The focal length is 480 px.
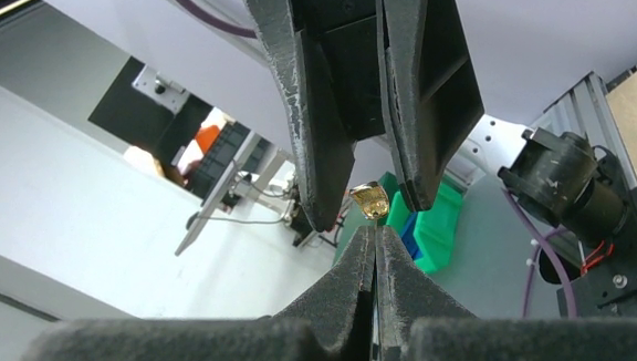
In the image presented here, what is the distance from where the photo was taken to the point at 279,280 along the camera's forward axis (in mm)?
3126

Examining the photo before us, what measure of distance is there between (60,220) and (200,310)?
875 millimetres

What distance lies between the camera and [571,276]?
52.3 centimetres

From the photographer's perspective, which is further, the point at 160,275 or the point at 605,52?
the point at 160,275

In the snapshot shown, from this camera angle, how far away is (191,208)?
10.170ft

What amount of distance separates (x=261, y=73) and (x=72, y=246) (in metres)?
2.111

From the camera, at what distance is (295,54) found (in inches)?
6.64

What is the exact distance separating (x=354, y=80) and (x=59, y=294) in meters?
2.832

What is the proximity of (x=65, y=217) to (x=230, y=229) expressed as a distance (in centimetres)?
89.4

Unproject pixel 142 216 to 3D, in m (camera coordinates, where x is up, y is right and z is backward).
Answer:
(-0.209, -1.010, -2.929)

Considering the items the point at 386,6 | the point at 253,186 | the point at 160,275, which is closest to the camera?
the point at 386,6

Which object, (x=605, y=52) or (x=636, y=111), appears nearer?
(x=636, y=111)

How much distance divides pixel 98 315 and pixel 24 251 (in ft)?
1.566

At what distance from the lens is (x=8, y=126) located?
2828mm

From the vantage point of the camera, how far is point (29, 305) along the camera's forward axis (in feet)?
8.963

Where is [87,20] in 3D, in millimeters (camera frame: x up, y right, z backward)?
(334, -476, -1067)

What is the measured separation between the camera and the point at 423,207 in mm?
140

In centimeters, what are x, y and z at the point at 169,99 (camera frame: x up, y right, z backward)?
(20.0, -36.2, -124.0)

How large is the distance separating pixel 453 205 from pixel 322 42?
2.235ft

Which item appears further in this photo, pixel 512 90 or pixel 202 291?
pixel 202 291

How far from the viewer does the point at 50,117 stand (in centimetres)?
296.7

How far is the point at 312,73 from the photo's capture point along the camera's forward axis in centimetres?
17.0

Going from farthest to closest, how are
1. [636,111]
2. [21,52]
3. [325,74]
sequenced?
1. [21,52]
2. [636,111]
3. [325,74]
